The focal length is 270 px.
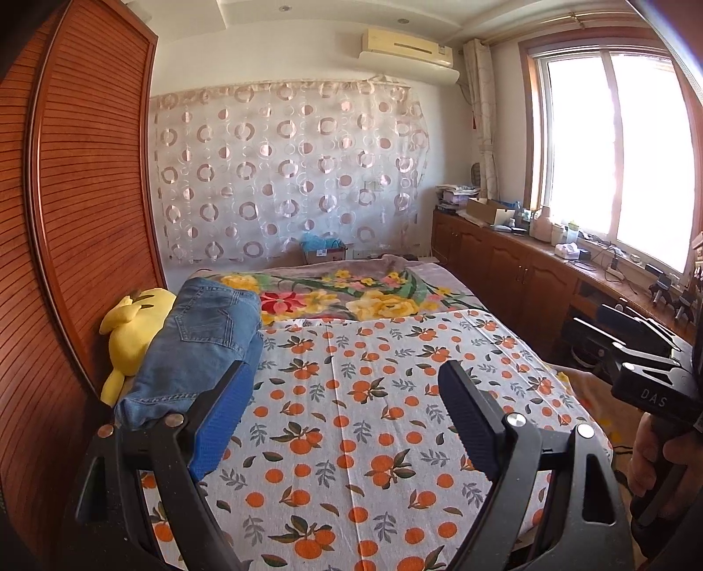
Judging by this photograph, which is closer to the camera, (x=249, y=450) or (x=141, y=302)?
(x=249, y=450)

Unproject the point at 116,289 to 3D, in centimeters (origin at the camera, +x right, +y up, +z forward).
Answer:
(-77.2, 1.9, 67.7)

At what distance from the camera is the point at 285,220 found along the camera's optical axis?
6.325 ft

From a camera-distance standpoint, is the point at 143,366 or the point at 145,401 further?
the point at 143,366

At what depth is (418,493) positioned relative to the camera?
22.0 centimetres

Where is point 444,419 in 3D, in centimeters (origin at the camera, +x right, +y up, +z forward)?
(13.1, -16.2, 31.1)

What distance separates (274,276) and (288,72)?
1.528 metres

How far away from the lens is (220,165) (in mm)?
1629

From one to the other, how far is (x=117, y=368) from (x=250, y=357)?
0.514 m

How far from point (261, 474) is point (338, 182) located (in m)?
1.954

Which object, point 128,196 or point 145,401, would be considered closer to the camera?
point 145,401

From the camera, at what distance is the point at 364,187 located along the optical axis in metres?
1.948

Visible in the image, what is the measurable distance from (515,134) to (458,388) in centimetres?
221.4

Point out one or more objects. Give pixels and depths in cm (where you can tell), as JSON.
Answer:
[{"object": "yellow plush toy", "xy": [132, 325], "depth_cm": 55.2}, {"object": "bed", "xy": [373, 417], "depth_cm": 32.1}, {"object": "wooden wardrobe", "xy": [79, 219]}, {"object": "folded pants", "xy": [197, 347], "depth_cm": 29.5}]

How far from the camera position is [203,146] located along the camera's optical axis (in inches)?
60.18

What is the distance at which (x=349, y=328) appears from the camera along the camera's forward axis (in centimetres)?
50.6

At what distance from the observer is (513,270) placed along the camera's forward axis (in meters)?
1.382

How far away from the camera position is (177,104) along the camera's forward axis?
131.6 cm
